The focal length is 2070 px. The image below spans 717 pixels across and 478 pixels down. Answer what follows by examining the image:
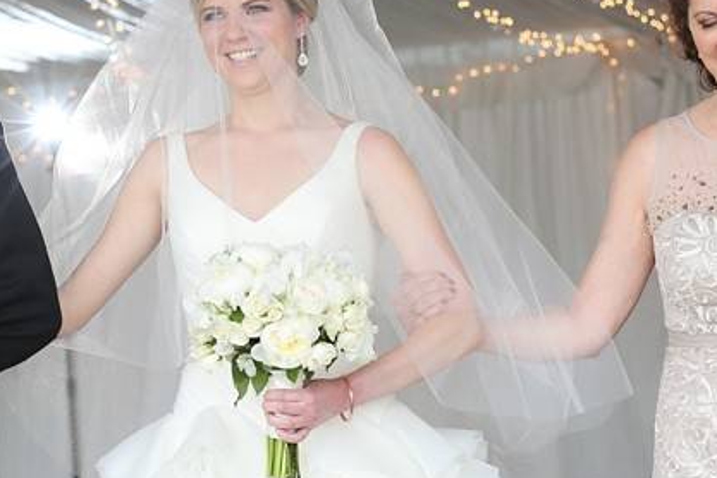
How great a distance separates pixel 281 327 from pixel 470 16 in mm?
6689

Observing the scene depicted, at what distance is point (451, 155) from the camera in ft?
13.1

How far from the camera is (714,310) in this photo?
3.88 metres

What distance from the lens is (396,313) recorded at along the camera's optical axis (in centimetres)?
378

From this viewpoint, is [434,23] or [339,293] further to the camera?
[434,23]

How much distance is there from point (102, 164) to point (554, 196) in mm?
6865

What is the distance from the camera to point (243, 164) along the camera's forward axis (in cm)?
380

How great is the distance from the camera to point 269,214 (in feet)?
12.2

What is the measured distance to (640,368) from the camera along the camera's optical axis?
10481 millimetres

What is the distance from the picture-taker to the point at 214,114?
13.0ft

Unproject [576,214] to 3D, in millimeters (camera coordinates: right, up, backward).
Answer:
(1121, 129, -10649)

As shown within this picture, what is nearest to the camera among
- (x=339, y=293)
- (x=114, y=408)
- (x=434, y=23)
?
(x=339, y=293)

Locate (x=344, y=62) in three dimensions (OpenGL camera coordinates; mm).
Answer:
(-26, 337, -3947)

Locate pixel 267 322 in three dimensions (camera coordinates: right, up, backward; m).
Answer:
(-0.15, -0.13, -3.35)

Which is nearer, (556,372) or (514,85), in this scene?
(556,372)

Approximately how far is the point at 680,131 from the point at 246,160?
88 cm

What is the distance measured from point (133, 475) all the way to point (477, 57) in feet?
23.9

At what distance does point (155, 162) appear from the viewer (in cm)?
388

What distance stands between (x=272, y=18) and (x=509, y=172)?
23.3 ft

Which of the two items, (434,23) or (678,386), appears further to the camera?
(434,23)

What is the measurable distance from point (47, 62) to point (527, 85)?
2.56 meters

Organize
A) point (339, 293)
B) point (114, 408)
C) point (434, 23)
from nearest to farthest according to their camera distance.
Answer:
point (339, 293), point (114, 408), point (434, 23)

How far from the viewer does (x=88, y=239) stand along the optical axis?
392 cm
